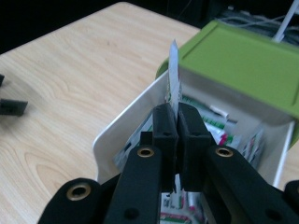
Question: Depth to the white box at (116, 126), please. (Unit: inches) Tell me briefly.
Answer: Roughly 7.2 in from the viewpoint.

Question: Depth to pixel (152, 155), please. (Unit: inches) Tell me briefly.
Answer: Roughly 2.8 in from the viewpoint.

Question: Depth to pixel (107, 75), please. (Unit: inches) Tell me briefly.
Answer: Roughly 15.5 in from the viewpoint.

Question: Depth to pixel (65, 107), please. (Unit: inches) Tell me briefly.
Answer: Roughly 13.3 in from the viewpoint.

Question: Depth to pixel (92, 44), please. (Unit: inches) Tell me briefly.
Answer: Roughly 18.3 in from the viewpoint.

